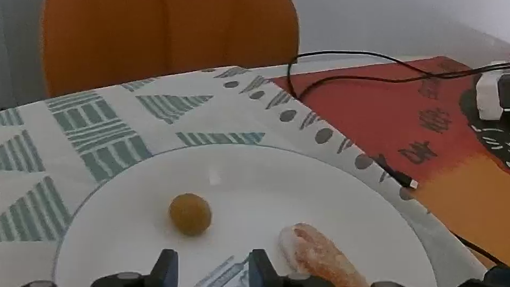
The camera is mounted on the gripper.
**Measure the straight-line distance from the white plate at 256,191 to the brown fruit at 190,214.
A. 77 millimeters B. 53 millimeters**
B

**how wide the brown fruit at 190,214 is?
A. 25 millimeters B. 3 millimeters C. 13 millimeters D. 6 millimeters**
A

